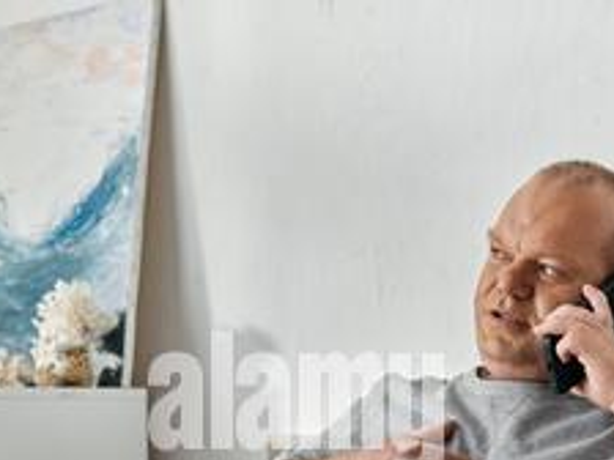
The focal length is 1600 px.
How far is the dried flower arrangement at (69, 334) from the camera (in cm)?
242.8
